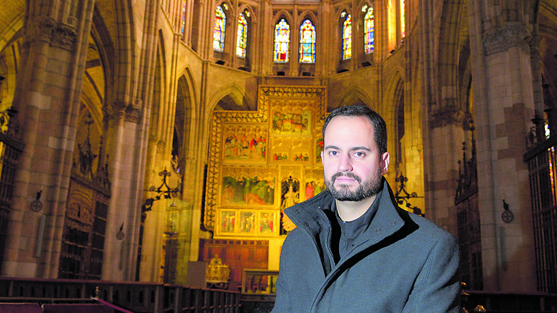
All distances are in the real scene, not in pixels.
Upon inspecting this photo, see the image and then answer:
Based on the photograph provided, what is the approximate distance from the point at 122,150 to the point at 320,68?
1360 centimetres

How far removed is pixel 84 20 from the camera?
11328 millimetres

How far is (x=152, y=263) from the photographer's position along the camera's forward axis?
1873 cm

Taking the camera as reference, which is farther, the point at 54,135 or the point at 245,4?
the point at 245,4

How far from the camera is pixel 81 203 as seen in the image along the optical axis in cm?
1351

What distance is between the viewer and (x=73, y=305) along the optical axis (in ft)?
14.6

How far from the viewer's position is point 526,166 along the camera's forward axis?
952cm

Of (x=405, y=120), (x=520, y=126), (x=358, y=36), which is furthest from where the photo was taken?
(x=358, y=36)

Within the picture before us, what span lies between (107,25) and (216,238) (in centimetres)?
979

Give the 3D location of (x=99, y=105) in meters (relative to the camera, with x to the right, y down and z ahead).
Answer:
(-8.69, -2.50, 24.31)

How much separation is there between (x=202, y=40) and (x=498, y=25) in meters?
16.7

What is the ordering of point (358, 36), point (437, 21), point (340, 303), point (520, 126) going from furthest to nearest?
point (358, 36) > point (437, 21) > point (520, 126) > point (340, 303)

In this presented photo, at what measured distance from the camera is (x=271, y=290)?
16141mm

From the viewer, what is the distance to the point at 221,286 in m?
18.0

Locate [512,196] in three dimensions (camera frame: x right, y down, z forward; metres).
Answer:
(4.47, 0.76, 9.56)

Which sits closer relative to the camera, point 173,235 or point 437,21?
point 437,21

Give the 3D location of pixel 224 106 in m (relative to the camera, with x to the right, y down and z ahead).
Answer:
(-2.91, -2.72, 27.17)

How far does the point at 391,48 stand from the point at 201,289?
17.0m

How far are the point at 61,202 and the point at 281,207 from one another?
12716 millimetres

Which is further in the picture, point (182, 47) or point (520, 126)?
point (182, 47)

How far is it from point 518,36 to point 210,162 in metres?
14.9

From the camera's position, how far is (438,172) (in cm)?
1470

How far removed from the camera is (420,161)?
19.5m
